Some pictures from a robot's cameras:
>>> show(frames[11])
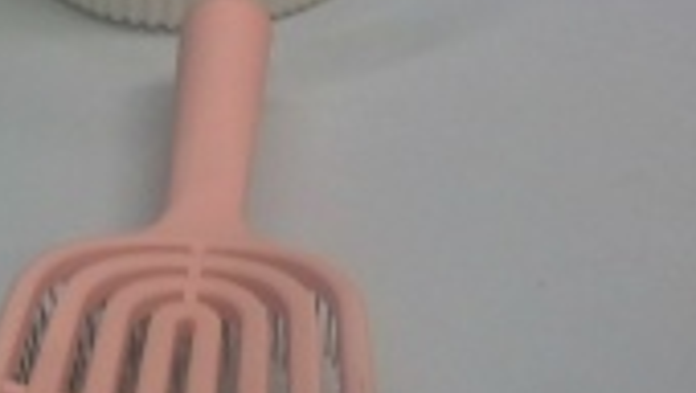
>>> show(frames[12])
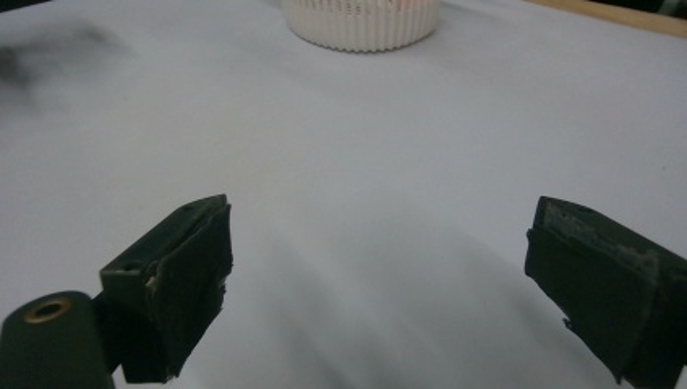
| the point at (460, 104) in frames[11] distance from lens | 320 mm |
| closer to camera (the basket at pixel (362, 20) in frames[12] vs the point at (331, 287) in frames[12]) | The point at (331, 287) in frames[12] |
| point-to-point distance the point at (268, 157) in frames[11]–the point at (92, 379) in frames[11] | 129 mm |
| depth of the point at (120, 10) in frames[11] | 326 mm |
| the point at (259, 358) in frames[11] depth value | 173 mm |
